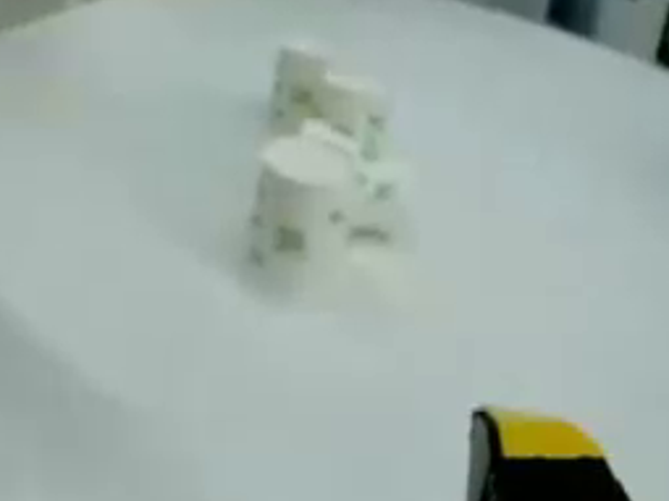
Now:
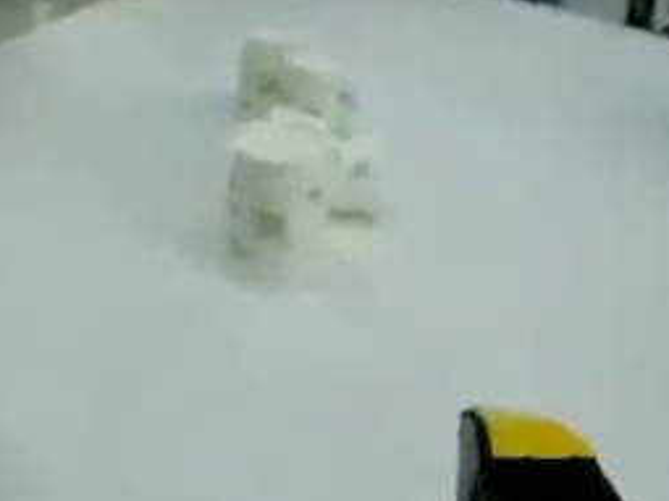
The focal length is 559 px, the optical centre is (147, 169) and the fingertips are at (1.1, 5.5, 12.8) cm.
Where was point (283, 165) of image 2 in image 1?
[308, 184]
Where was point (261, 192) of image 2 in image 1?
[284, 209]
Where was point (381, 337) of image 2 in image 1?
[390, 358]
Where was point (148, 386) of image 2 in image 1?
[161, 388]
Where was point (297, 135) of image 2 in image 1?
[326, 154]
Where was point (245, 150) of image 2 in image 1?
[273, 165]
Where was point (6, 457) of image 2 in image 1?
[22, 450]
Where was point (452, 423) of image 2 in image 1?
[463, 426]
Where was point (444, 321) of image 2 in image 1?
[453, 348]
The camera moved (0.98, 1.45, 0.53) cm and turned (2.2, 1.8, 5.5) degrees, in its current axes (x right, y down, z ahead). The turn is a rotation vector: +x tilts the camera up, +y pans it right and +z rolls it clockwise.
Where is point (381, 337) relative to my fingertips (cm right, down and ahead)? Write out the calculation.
In image 1: (390, 358)
Lens distortion: too large to triangulate
Depth: about 26.8 cm
Right of the camera: about 12.4 cm
Down from the camera: about 8.9 cm
Offset = (right, down, depth) - fingertips = (12.4, 8.9, 26.8) - (1.1, 5.5, 12.8) = (11.3, 3.4, 14.0) cm
Would the fingertips close on that exact spot? no
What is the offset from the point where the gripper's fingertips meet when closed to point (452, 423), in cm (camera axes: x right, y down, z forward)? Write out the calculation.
In image 1: (463, 426)
Lens distortion: too large to triangulate
Depth: about 21.1 cm
Right of the camera: about 14.1 cm
Down from the camera: about 11.8 cm
Offset = (right, down, depth) - fingertips = (14.1, 11.8, 21.1) - (1.1, 5.5, 12.8) = (13.0, 6.3, 8.3) cm
Would the fingertips close on that exact spot? no
